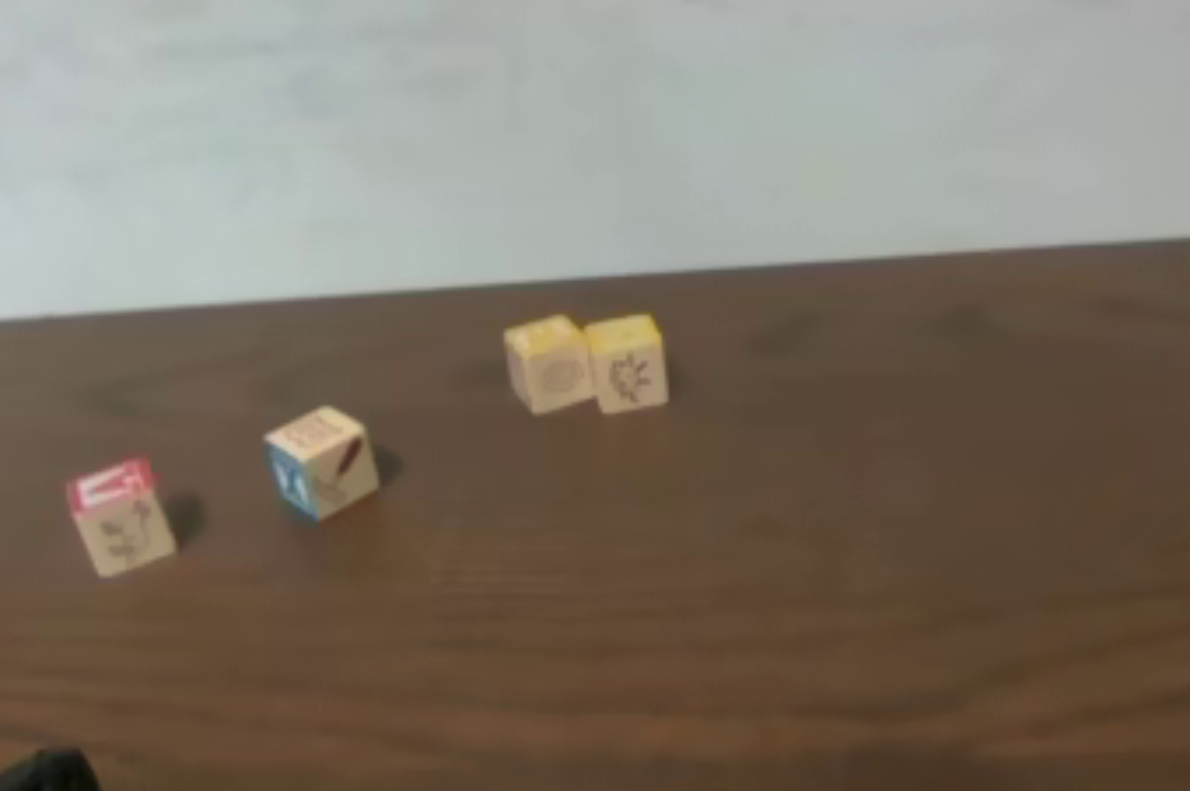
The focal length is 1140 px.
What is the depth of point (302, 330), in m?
0.599
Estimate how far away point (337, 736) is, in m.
0.343
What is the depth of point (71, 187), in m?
0.614
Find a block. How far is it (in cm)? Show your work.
Pixel: (316, 449)
Edges: (278, 484), (369, 439)
Span in the image = √((369 - 278)² + (484 - 439)²) = 102 px
Real span ≈ 3.8 cm
Depth = focal length · real span / span in the image = 1140 · 3.8 / 102 = 42.5 cm
